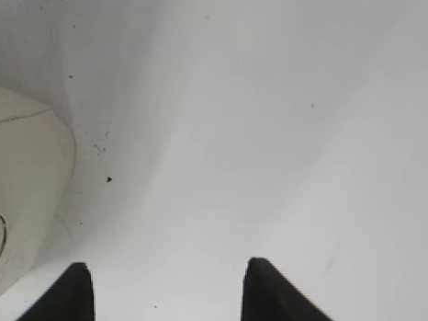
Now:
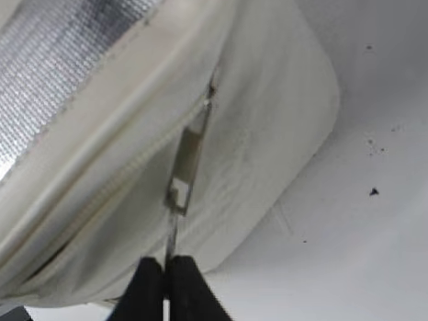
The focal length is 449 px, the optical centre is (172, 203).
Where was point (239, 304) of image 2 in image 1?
hidden
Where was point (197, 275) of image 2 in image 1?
on the gripper
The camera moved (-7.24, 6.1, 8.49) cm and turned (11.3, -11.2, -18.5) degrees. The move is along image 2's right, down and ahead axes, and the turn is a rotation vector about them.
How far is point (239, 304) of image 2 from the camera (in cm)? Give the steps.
Same point in image 1: hidden, so can't triangulate
Estimated depth ≈ 21.8 cm
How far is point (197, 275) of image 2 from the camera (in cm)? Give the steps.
Same point in image 1: it moves with the camera, so can't triangulate
Estimated depth ≈ 10.7 cm
